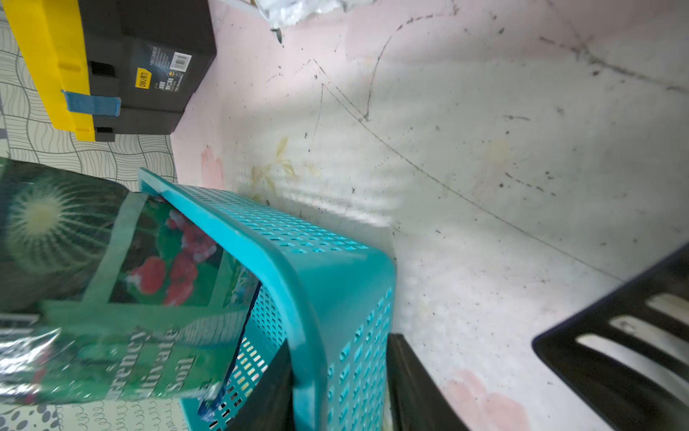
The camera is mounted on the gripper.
Prompt: Within 3 cm, is the end effector aimed at the blue basket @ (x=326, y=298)?
1: No
2: Yes
Response: 2

